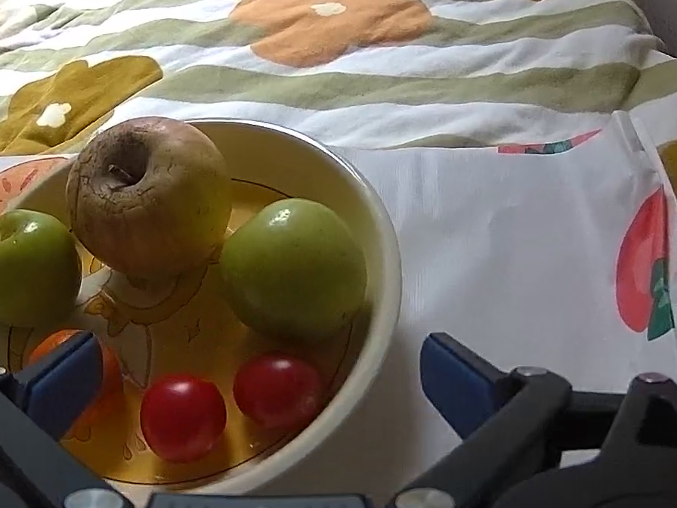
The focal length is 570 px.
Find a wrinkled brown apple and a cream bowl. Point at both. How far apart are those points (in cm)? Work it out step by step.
Wrinkled brown apple: at (149, 204), depth ~ 22.0 cm
Cream bowl: at (372, 212), depth ~ 22.9 cm
Offset in the image plane ~ 9.0 cm
Depth offset = 22.9 - 22.0 = 0.9 cm
Distance = sqrt(offset in the image plane**2 + depth offset**2) = sqrt(9.0**2 + 0.9**2) = 9.0 cm
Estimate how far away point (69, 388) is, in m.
0.111
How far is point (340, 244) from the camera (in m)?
0.202
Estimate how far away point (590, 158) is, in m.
0.255
